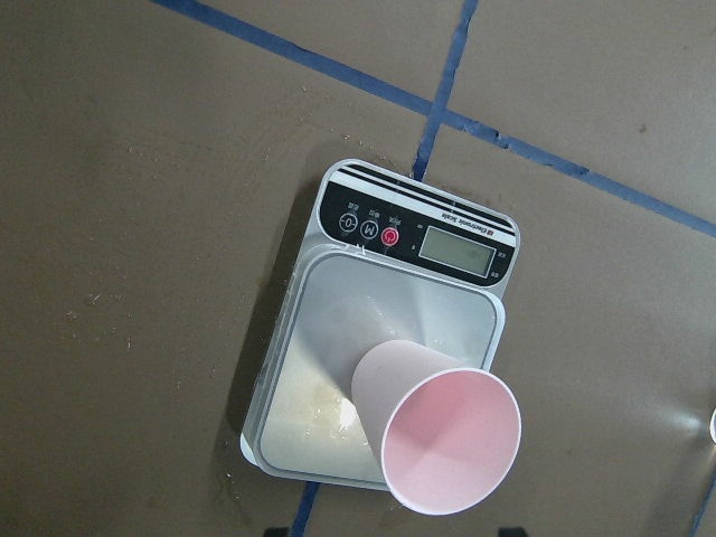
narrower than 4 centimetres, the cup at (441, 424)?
No
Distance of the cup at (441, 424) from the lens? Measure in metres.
Roughly 0.311 metres
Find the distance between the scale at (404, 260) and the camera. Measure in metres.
Roughly 0.343 metres
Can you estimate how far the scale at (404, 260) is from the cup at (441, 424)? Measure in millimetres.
Roughly 106 millimetres
